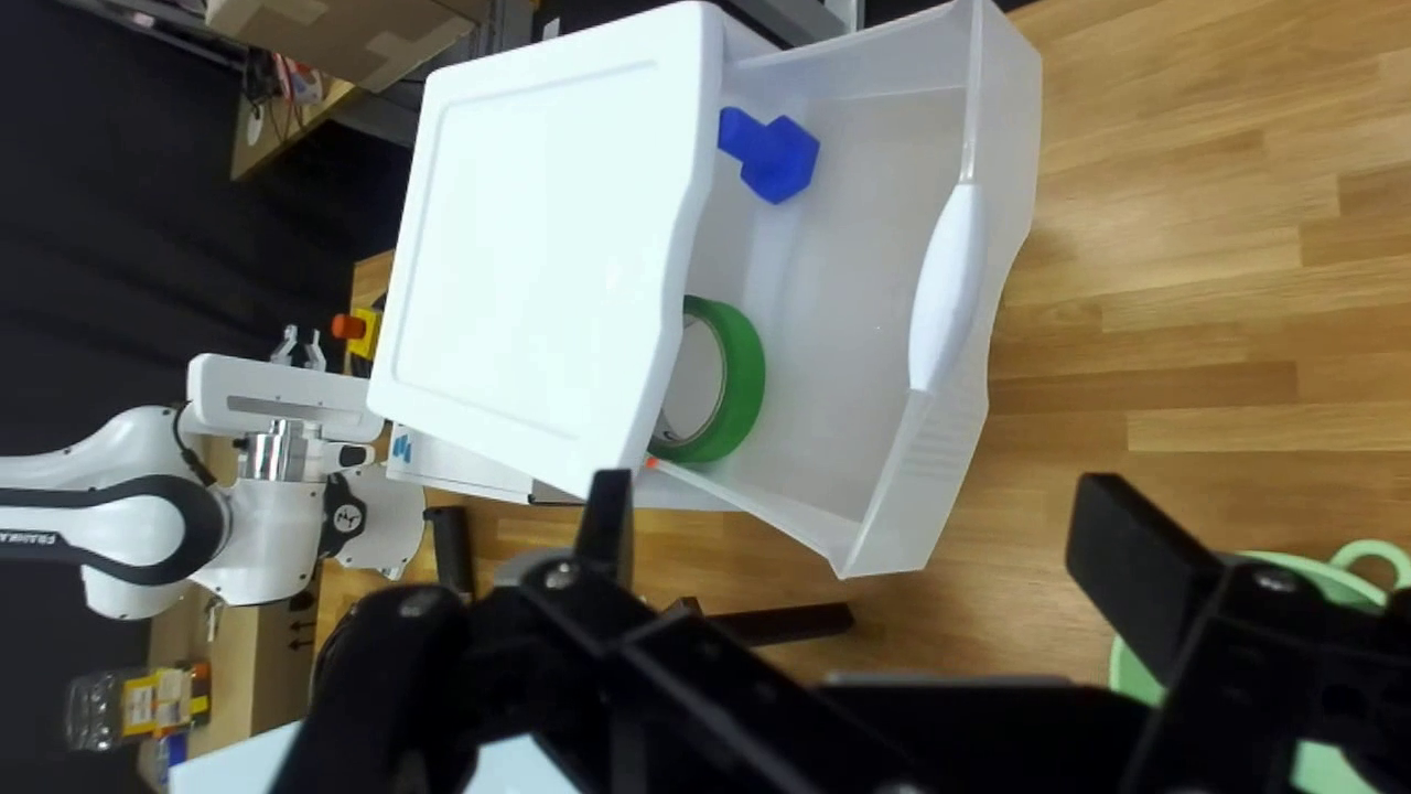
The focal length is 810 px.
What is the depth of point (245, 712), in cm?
153.6
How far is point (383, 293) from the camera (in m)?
1.43
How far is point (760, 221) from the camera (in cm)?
50.4
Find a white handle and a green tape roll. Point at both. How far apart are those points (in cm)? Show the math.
White handle: at (952, 268), depth ≈ 33.2 cm
Green tape roll: at (702, 444), depth ≈ 48.3 cm
Offset in the image plane ≈ 13.1 cm
Depth offset = 48.3 − 33.2 = 15.1 cm
Distance = √(offset in the image plane² + depth offset²) = √(13.1² + 15.1²) = 20.0 cm
